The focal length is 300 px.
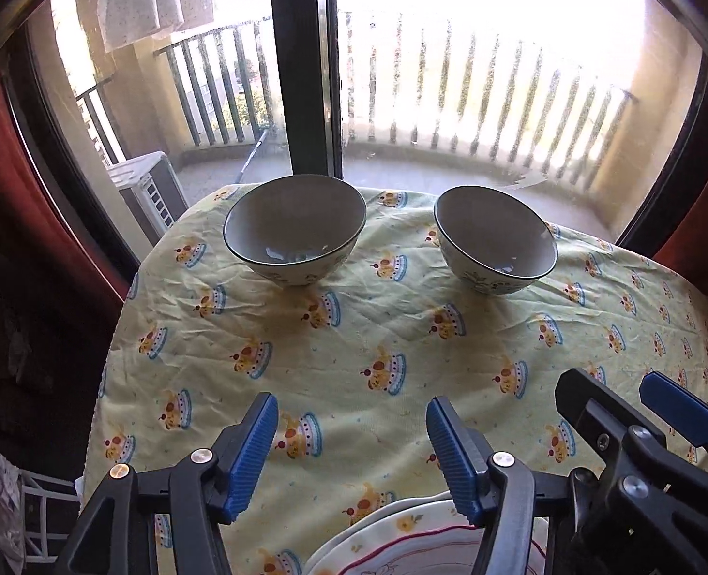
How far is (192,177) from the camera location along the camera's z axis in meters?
1.82

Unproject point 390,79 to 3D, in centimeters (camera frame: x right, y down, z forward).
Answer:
(22.8, -130.6, 151.4)

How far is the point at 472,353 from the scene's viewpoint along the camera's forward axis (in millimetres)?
249

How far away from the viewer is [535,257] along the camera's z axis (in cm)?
25.5

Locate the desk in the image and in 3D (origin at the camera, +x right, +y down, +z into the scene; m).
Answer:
(357, 332), at (0.003, 0.040, 0.263)

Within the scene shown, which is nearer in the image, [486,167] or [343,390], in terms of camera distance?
[343,390]

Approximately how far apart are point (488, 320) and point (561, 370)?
96 millimetres

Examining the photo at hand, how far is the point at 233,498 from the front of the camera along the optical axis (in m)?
0.06

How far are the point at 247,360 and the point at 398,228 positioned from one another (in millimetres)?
215

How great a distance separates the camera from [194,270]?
30.7 cm

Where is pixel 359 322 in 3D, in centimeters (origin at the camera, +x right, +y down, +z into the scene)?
(0.5, 3.2, 26.8)

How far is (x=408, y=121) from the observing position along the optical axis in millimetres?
1743

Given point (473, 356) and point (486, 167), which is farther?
point (486, 167)

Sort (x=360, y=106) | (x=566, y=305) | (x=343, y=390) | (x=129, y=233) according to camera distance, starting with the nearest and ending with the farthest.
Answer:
(x=343, y=390)
(x=566, y=305)
(x=129, y=233)
(x=360, y=106)

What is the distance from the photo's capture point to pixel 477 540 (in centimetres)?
12.0

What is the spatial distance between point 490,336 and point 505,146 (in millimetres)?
2006

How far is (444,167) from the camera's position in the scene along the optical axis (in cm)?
177.4

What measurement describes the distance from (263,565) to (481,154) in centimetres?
225.0
